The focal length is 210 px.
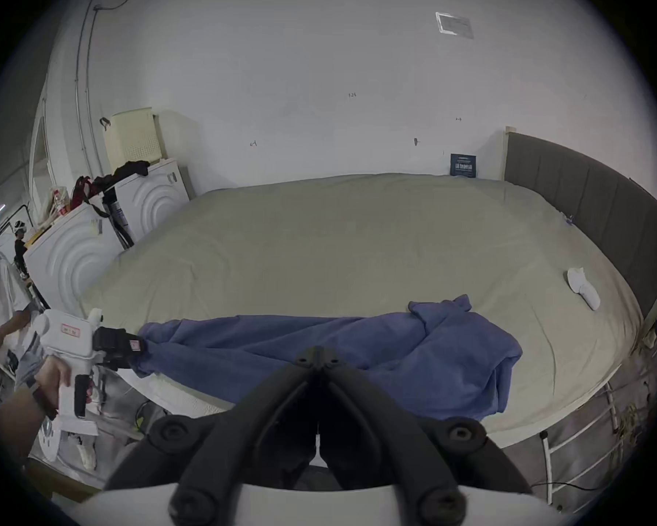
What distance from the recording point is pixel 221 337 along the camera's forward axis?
0.941 feet

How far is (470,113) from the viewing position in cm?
82.0

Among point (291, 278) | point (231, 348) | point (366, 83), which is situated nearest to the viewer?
point (231, 348)

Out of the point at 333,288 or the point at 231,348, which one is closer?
the point at 231,348

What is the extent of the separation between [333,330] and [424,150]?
119.6cm

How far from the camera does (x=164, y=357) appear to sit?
249 mm

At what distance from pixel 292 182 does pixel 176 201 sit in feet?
2.847

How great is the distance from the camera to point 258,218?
28.46 inches

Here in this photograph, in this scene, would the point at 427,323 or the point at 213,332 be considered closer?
the point at 427,323

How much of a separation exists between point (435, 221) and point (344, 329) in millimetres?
465

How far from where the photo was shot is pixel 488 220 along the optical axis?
535mm

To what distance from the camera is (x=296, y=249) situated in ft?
1.715

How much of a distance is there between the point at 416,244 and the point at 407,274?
4.71 inches

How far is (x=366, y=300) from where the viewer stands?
36.5 cm

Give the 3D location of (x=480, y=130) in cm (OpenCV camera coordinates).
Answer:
(93.3, -78.6, 86.5)

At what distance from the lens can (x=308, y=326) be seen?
30.0cm

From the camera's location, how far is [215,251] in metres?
0.561

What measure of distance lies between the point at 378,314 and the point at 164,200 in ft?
4.788

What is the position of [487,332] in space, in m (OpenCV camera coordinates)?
(0.179, 0.078, 0.181)

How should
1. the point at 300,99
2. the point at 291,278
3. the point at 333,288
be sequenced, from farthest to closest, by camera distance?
the point at 300,99, the point at 291,278, the point at 333,288

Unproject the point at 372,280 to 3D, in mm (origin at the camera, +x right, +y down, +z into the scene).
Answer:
(87, 35, 405)

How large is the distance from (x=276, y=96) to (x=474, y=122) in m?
1.201

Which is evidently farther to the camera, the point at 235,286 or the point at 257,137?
the point at 257,137
